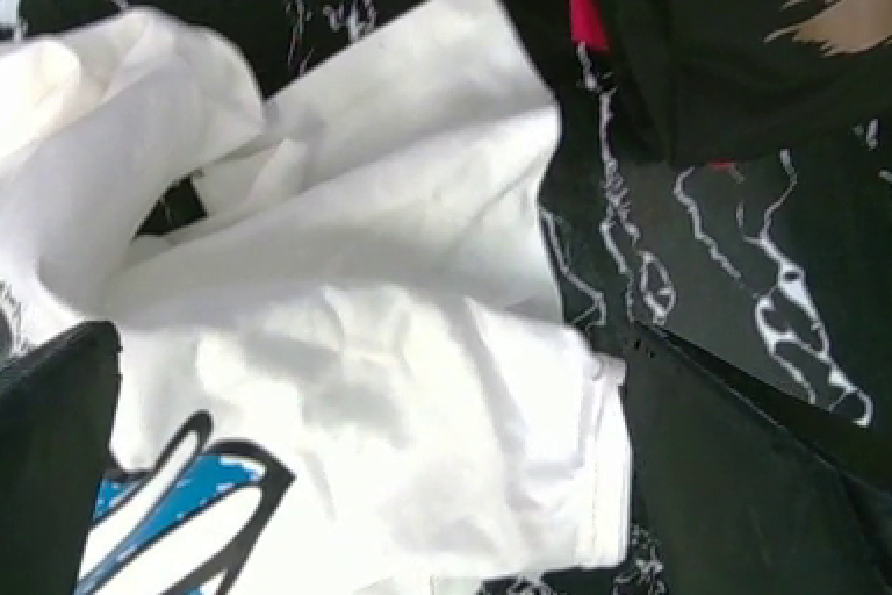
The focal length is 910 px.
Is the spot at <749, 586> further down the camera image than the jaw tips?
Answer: yes
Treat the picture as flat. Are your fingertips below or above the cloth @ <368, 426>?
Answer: above
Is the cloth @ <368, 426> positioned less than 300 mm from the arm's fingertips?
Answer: yes
